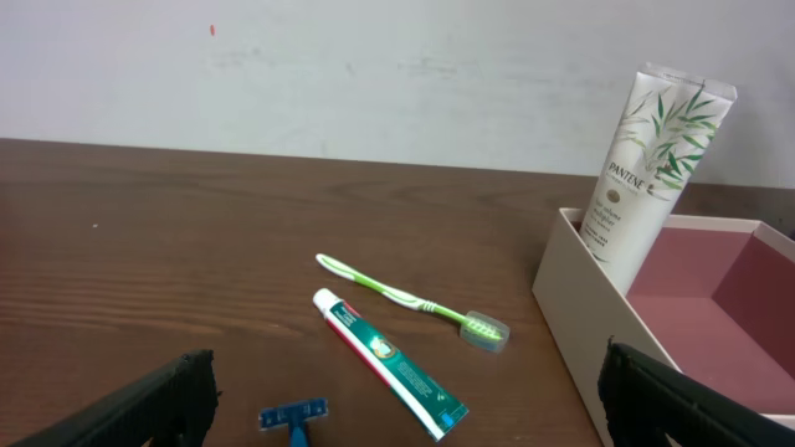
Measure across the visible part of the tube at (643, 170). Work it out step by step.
Physical span ≈ 5.1 cm
Opposite edges: (609, 151), (680, 192)
Span in pixels = √((680 − 609)² + (192 − 151)²) = 82 px
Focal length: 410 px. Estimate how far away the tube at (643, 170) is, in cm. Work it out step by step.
Distance = focal length × physical span / span in pixels = 410 × 5.1 / 82 = 25.5 cm
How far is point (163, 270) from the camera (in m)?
0.367
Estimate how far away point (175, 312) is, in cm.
32.6
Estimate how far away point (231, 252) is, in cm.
39.7
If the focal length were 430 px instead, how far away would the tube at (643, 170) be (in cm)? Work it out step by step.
Distance = focal length × physical span / span in pixels = 430 × 5.1 / 82 = 26.7 cm
